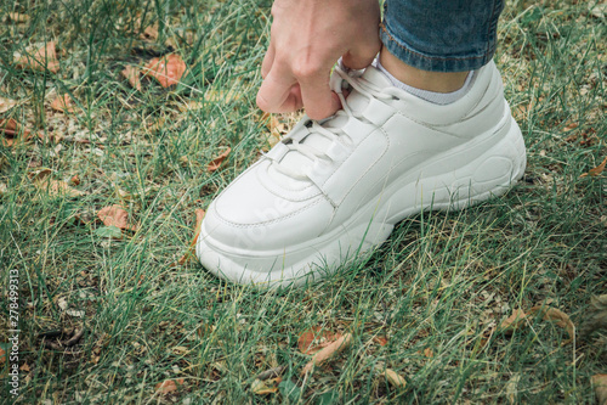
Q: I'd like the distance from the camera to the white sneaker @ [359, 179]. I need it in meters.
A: 0.678
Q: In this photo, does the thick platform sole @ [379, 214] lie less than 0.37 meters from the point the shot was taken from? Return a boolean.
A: False
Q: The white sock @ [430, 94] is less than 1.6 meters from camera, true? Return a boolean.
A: True
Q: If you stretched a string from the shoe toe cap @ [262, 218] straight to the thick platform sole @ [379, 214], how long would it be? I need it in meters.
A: 0.097
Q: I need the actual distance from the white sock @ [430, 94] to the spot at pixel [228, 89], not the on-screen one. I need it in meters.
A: 0.260
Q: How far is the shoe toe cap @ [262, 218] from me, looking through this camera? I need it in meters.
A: 0.663
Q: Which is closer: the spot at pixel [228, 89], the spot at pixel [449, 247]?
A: spot at pixel [449, 247]
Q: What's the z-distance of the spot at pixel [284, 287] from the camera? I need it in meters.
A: 0.672
